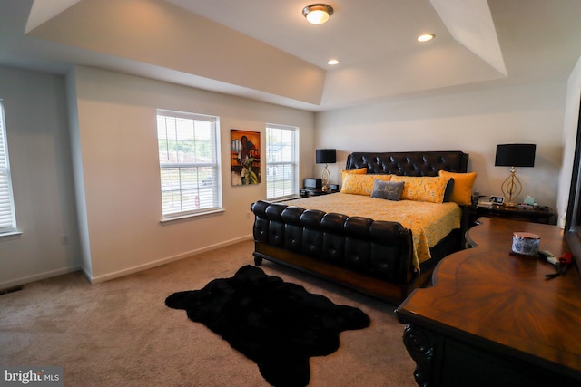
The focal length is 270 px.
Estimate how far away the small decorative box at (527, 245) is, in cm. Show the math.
Edges: (511, 243), (539, 243)
Actual span ≈ 14.8 cm
Apparent span = 539 − 511 = 28 px
Distance from the camera = focal length × actual span ÷ apparent span = 270 × 14.8 ÷ 28 = 142.7 cm
